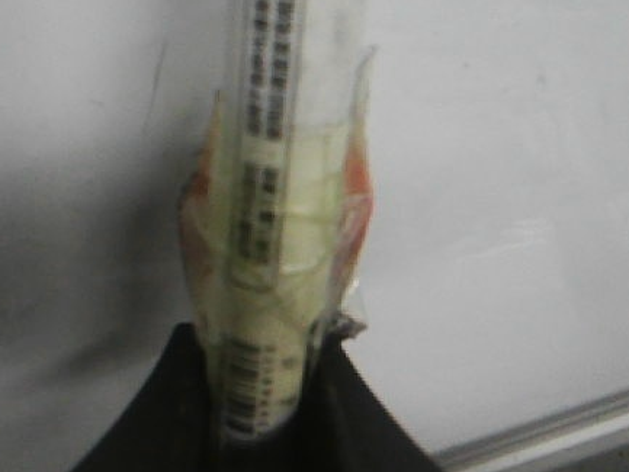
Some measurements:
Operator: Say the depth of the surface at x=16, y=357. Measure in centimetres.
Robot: 13.8
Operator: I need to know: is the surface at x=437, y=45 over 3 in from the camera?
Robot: yep
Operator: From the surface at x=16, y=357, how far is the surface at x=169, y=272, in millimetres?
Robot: 35
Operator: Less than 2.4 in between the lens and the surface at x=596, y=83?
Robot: nope
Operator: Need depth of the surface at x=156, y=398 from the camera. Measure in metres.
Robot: 0.090
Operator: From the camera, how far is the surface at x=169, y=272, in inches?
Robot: 5.3
